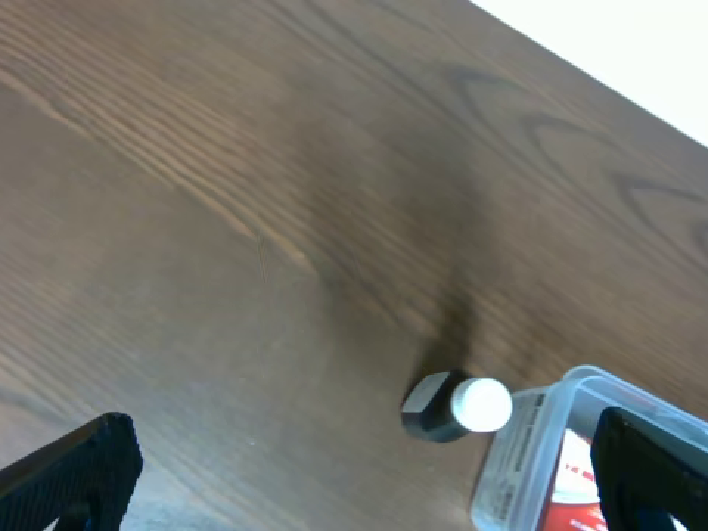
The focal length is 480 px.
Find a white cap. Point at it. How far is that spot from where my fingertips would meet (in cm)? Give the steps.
Where the fingertips would meet: pixel (350, 435), depth ≈ 9.5 cm
White cap: pixel (480, 404), depth ≈ 27.1 cm
Ahead = object depth - fingertip depth = 27.1 - 9.5 = 17.6 cm
Right of the fingertips ≈ 7.2 cm
Down from the fingertips ≈ 4.5 cm
Straight-line distance = sqrt(ahead^2 + right^2 + down^2) = sqrt(17.6^2 + 7.2^2 + 4.5^2) = 19.5 cm
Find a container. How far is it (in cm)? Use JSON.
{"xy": [530, 487], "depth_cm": 28.7}
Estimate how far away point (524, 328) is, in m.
0.412
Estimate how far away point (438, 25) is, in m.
0.494
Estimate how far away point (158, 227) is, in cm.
38.0
